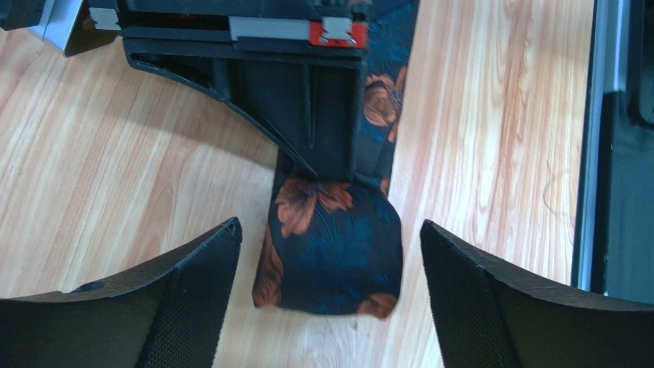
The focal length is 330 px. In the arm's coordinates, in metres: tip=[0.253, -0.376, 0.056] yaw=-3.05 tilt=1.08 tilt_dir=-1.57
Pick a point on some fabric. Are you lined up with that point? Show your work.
Fabric: pixel (330, 261)
Spot straight below the gripper: (321, 232)
Error right in the picture: about 0.005 m
Error up in the picture: about -0.014 m
Picture right, in the arm's axes = (cos(yaw), sin(yaw)) = (cos(-3.05), sin(-3.05)) = (-0.996, -0.091)
Picture up, in the arm's axes = (-sin(yaw), cos(yaw)) = (0.091, -0.996)
Move = error right * picture right + error up * picture up = 0.005 * (-0.996, -0.091) + (-0.014) * (0.091, -0.996) = (-0.006, 0.013) m
Goal = tip + move = (0.253, -0.376) + (-0.006, 0.013) = (0.247, -0.363) m
Length of the move = sqrt((-0.006)^2 + 0.013^2) = 0.014 m
Lined up (within 0.02 m)? 0.014 < 0.02, so yes
